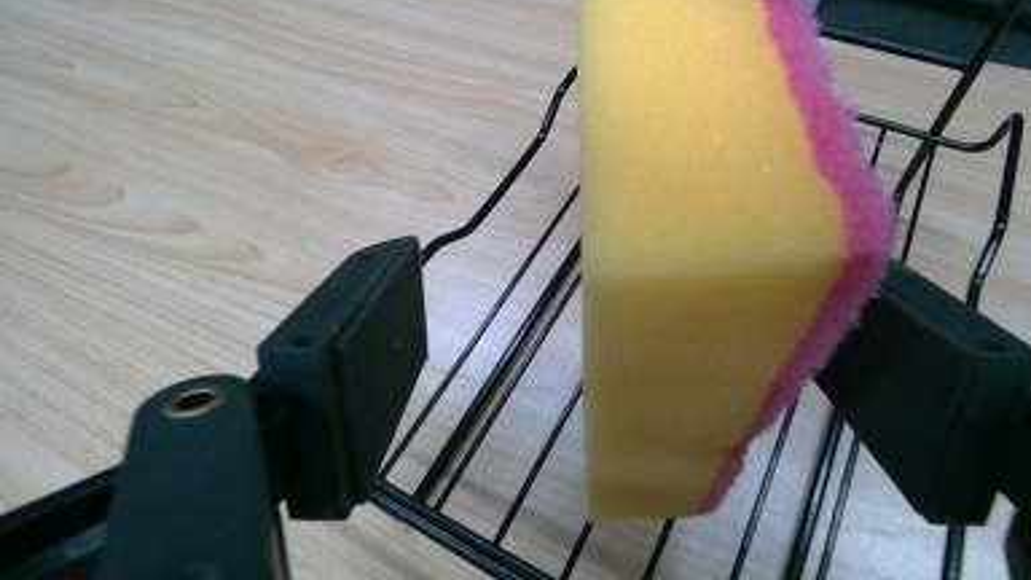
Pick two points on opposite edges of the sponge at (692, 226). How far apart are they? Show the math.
Real size ~ 2.9 cm
Edges: (585, 228), (893, 224)
Apparent size = sqrt((893 - 585)**2 + (228 - 224)**2) = 308 px
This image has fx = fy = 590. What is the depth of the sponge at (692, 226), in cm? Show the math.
Depth = focal length * real size / apparent size = 590 * 2.9 / 308 = 5.6 cm
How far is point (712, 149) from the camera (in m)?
0.06
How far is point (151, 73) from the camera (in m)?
0.33
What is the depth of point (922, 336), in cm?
7.6
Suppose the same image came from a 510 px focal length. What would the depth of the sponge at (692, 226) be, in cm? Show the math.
Depth = focal length * real size / apparent size = 510 * 2.9 / 308 = 4.8 cm
